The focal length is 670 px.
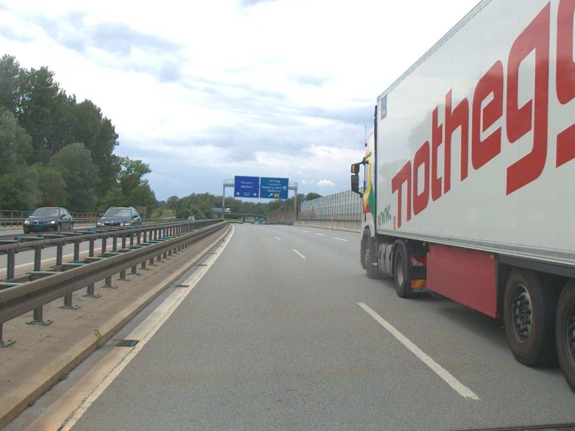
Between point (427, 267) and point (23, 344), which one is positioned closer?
point (23, 344)

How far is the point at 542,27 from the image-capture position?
253 inches

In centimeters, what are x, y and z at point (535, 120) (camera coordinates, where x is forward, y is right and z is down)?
(658, 242, -89)

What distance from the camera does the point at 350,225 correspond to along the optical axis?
6745cm

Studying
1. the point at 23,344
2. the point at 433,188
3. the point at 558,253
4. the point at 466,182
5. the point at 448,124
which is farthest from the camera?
the point at 433,188

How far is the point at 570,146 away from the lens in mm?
5856

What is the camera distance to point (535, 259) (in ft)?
21.6

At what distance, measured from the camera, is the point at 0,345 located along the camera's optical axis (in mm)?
6831

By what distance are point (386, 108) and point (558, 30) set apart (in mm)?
8320

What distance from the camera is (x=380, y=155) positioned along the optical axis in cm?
1531

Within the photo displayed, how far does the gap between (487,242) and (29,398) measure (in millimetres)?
5238

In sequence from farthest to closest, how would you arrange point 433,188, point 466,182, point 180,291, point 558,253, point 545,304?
point 180,291 → point 433,188 → point 466,182 → point 545,304 → point 558,253

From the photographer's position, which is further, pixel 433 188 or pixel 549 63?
pixel 433 188

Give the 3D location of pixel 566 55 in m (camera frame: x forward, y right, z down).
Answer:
(5.88, 2.44, -1.33)

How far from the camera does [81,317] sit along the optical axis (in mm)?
9102

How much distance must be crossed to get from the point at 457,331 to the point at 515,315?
201cm

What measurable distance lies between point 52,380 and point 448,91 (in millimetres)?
6391

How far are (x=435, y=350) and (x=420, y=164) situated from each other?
387cm

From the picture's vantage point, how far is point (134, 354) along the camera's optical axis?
24.6 ft

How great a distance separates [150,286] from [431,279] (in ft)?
18.4

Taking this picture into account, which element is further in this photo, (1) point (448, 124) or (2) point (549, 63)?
(1) point (448, 124)

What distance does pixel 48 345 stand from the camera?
7.27m

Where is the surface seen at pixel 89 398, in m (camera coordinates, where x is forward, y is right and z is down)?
(5.68, -1.69, 1.49)
